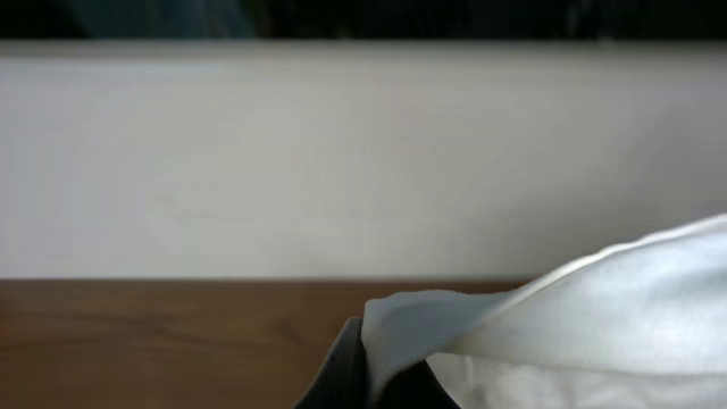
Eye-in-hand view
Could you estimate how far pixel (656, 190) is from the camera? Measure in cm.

55.8 cm.

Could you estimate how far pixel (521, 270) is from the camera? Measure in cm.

65.1 cm.

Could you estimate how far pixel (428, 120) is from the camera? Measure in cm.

49.7 cm.

